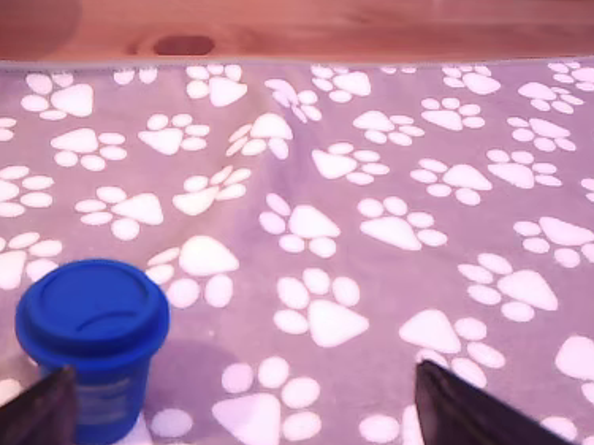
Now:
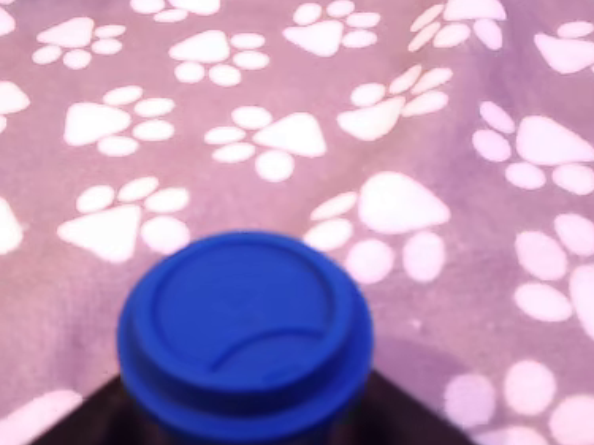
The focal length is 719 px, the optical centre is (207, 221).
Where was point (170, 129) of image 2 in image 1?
[49, 199]
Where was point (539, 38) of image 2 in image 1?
[315, 153]
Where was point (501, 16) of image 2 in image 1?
[288, 136]
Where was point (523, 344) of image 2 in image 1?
[274, 346]
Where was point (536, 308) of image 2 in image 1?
[286, 325]
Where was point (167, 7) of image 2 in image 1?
[50, 108]
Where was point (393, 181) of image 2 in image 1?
[205, 242]
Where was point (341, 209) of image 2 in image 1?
[168, 259]
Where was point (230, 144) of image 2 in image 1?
[94, 212]
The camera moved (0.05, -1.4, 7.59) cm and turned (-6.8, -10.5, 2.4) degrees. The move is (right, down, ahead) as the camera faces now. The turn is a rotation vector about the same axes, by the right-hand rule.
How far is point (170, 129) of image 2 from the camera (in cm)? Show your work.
Match in image 1: (49, 199)
Lens distortion: small
Corrected for the turn = (49, 199) rotated by (6.8, 10.5, -2.4) degrees = (180, 118)
Parallax in y = 118 - 129 = -11 px
Pixels from centre = 118 - 221 = -103 px
Depth = (focal length * move down - pixels from centre * move ahead) / parallax = (719 * (-1.4) - (-103) * 7.59) / (-11) = (-1006.6 - (-781.77)) / (-11) = -224.83 / (-11) = 20.4 cm
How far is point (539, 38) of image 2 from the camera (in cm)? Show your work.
Match in image 1: (315, 153)
Lens distortion: small
Corrected for the turn = (315, 153) rotated by (6.8, 10.5, -2.4) degrees = (454, 52)
Parallax in x = 454 - 539 = -85 px
Pixels from centre = 454 - 207 = 247 px
Depth = (focal length * move right - pixels from centre * move ahead) / parallax = (719 * 0.05 - 247 * 7.59) / (-85) = (35.95 - 1874.73) / (-85) = -1838.78 / (-85) = 21.6 cm
